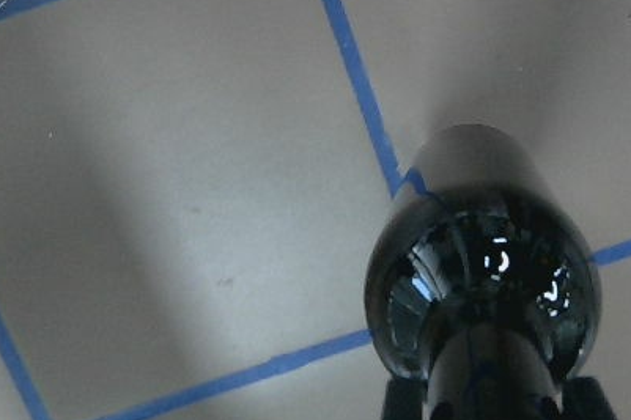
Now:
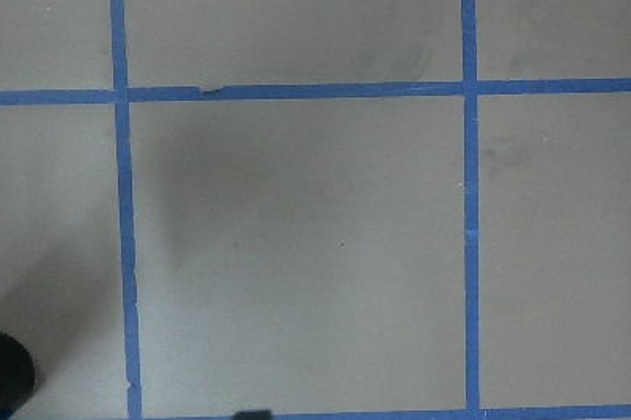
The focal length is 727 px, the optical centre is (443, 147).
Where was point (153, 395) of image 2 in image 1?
hidden
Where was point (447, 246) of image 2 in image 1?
out of view
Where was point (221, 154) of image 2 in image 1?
out of view
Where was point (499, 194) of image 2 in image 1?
out of view
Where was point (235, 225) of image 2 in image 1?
[489, 33]
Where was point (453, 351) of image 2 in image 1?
out of view
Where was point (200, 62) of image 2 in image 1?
out of view
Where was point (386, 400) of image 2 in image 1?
out of view
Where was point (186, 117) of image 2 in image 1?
out of view
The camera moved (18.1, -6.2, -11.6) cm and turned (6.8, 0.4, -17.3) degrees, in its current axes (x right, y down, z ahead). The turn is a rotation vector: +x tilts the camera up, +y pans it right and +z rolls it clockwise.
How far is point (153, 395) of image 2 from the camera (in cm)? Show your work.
Match in image 1: hidden, so can't triangulate
Estimated depth ≈ 52.6 cm
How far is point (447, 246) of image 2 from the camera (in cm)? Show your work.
Match in image 1: out of view, so can't triangulate
Estimated depth ≈ 52.3 cm
